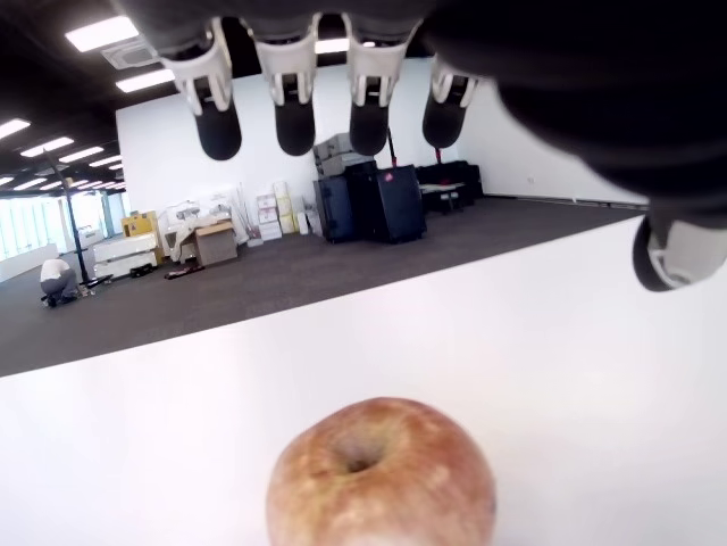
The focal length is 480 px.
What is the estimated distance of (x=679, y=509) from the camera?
0.464ft

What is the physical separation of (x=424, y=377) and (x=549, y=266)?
0.971ft

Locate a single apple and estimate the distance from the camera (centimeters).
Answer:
(382, 476), 13.1 centimeters

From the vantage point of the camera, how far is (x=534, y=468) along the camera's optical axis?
0.688ft

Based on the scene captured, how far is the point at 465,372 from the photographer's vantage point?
1.114 feet

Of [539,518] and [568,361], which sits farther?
[568,361]

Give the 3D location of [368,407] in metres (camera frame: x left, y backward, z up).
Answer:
(-0.003, -0.166, -0.047)

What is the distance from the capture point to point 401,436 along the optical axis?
0.481ft

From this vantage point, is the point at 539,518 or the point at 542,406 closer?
the point at 539,518

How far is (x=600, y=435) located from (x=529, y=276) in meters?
0.338

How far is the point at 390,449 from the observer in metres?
0.144

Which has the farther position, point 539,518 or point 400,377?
point 400,377

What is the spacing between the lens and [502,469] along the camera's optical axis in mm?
217

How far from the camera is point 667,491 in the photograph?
155mm

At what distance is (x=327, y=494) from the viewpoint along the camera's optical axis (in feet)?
0.428

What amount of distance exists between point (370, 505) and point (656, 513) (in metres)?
0.130

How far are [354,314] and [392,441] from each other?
1.279 ft

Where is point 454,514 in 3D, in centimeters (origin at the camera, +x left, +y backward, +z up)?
(-2.7, -12.2, -6.9)
